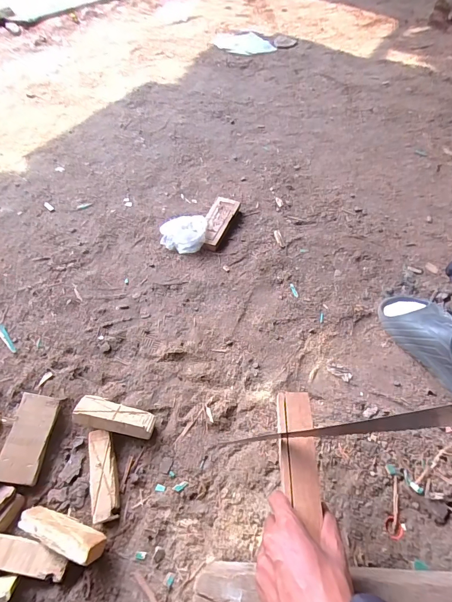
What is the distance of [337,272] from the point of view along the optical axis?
75.6cm

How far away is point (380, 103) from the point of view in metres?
1.134

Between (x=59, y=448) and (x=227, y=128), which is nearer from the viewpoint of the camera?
(x=59, y=448)

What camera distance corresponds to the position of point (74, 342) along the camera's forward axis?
2.056 feet

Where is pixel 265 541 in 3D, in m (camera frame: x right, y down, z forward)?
(0.040, 0.245, 0.341)

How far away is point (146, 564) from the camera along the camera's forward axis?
460 millimetres

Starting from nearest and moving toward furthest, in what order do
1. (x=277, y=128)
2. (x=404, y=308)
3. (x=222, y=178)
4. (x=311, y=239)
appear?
(x=404, y=308) → (x=311, y=239) → (x=222, y=178) → (x=277, y=128)

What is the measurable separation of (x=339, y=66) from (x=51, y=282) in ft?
4.295

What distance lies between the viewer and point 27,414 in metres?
0.519

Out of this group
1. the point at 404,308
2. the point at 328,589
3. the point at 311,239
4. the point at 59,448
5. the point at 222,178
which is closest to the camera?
the point at 328,589

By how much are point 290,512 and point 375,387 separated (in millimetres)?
342

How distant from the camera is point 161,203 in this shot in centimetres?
86.1

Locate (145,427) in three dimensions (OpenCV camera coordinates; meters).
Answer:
(-0.127, 0.201, 0.532)

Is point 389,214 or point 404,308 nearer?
point 404,308

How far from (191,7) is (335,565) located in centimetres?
207.6

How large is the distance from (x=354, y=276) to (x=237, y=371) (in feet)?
1.148

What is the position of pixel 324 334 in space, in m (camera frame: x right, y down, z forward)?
(0.198, 0.067, 0.676)

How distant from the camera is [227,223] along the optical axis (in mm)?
790

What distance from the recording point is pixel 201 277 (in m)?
0.738

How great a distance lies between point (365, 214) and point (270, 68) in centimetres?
80.1

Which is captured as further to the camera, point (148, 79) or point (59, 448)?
point (148, 79)

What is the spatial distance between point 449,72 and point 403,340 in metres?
1.124

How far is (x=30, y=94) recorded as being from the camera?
1055 mm
